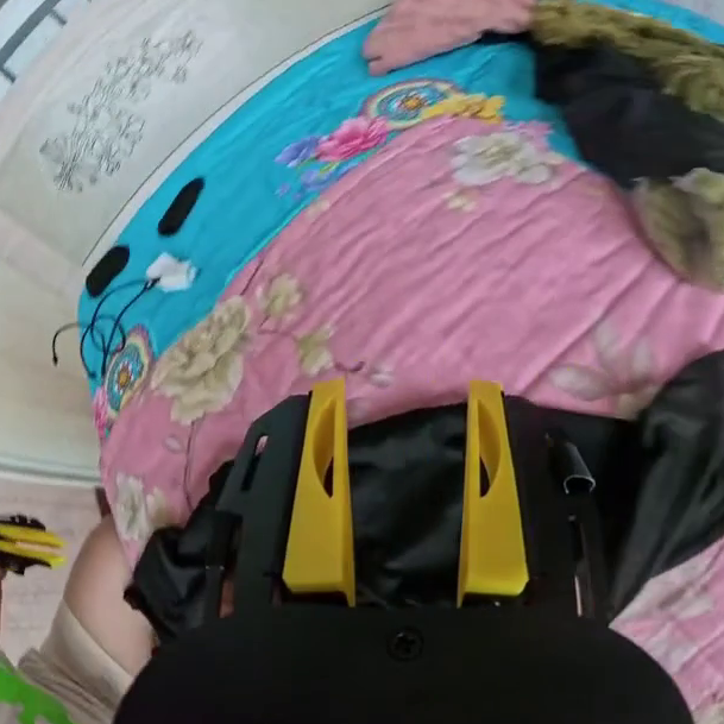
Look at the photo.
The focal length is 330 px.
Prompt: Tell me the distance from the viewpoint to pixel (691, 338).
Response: 21.6 centimeters.

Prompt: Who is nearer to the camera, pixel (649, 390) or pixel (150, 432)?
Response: Pixel (649, 390).

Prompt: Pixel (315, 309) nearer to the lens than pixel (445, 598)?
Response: Nope.

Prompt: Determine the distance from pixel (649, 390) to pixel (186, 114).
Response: 99.8 centimeters.

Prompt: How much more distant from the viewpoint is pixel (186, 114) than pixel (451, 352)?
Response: 31.3 centimeters.

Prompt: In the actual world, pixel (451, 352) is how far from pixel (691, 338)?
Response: 24.2 centimeters.

